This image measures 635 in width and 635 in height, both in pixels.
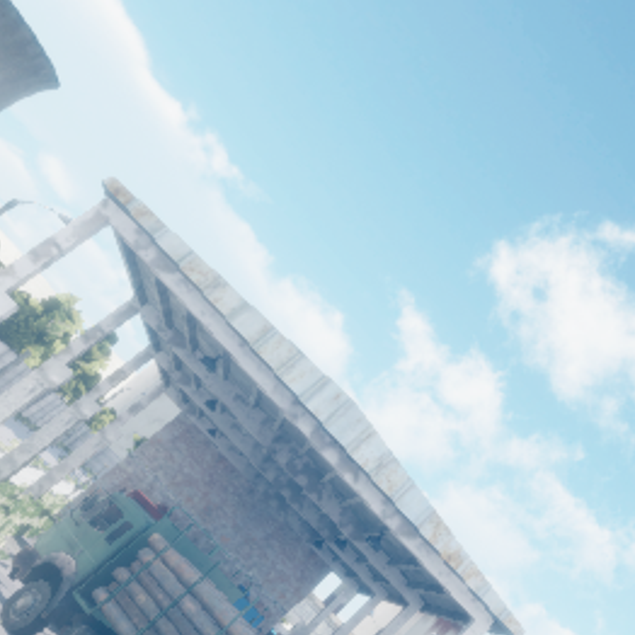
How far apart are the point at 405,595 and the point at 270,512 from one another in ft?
48.0

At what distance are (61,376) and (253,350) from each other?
896 centimetres

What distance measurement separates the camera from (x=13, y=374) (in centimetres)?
6689

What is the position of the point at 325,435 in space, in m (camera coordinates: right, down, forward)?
(0.25, 2.91, 18.93)

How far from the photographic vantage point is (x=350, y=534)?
989 inches

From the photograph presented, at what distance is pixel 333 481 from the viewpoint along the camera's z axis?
2512cm

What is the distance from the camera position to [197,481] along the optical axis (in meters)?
38.5

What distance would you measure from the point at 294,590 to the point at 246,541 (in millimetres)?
3356

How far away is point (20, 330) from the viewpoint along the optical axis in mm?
68074

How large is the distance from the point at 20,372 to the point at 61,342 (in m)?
17.5

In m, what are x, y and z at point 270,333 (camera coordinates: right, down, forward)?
(-0.98, 0.52, 19.08)

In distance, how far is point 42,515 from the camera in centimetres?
3571

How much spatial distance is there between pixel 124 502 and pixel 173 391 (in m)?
20.2

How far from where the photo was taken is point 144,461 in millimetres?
38466

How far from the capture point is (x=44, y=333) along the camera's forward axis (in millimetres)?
72550

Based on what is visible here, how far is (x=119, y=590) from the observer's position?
16.1 metres

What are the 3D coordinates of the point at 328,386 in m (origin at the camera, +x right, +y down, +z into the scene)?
(0.33, 1.74, 18.88)
